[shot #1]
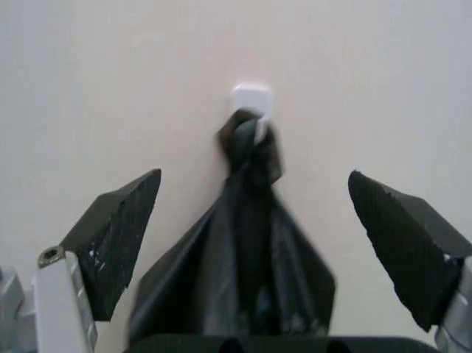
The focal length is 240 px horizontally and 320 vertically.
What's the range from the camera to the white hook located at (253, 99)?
286 mm
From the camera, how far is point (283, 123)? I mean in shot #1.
304 mm
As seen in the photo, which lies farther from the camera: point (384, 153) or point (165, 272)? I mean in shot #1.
point (384, 153)
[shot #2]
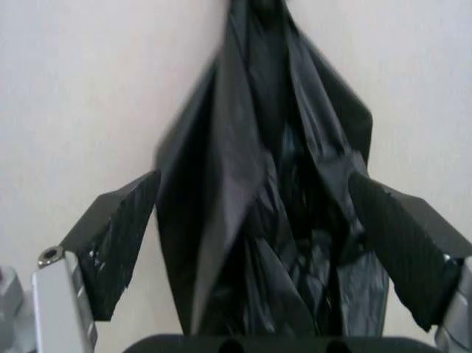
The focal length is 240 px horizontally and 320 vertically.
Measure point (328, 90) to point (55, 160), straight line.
313 mm
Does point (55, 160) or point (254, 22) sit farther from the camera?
point (55, 160)
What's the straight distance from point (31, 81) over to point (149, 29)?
121 mm
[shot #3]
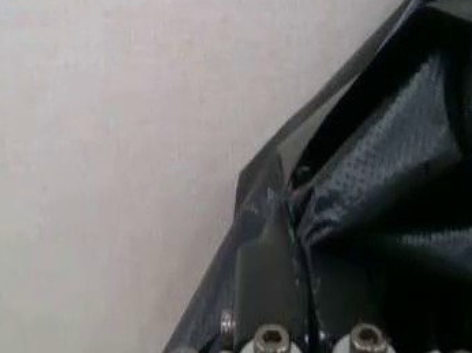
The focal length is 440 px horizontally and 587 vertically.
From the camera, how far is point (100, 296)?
272 mm
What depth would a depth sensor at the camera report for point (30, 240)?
256 mm
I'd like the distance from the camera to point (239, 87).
232 mm
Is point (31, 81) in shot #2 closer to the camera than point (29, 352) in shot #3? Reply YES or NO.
YES
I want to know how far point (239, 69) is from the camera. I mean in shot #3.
229 mm
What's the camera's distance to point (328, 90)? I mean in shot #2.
276 mm
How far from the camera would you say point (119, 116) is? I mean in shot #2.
261 mm
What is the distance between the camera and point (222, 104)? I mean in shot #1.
275 mm
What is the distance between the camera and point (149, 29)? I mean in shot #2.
239 mm
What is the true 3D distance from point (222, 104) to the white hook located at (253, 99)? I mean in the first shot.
38 mm
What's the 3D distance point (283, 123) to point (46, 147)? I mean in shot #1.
259 mm
